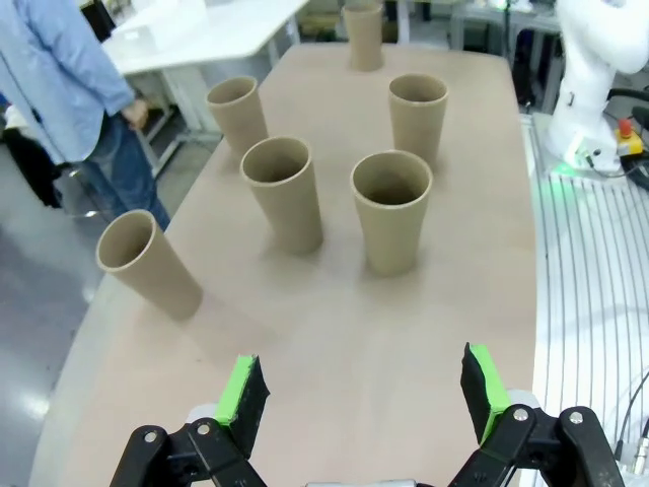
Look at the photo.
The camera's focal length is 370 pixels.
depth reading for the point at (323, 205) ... 58.4 centimetres
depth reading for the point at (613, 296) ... 54.8 centimetres
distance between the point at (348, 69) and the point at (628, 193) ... 77.1 centimetres
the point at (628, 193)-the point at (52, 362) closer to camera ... the point at (628, 193)
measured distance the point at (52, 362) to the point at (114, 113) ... 140.6 centimetres
